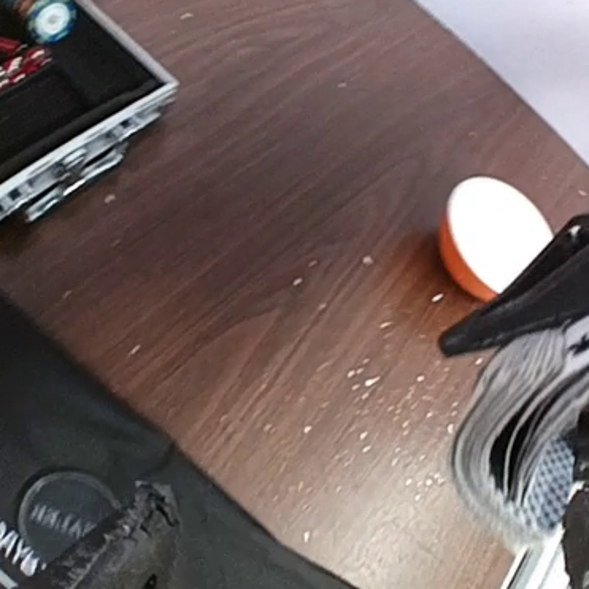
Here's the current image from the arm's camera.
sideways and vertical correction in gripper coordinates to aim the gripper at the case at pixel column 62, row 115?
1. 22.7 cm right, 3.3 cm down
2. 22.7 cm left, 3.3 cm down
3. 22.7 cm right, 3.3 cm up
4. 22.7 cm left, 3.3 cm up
4
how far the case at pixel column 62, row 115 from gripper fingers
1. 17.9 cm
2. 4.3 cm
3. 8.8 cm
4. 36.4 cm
4
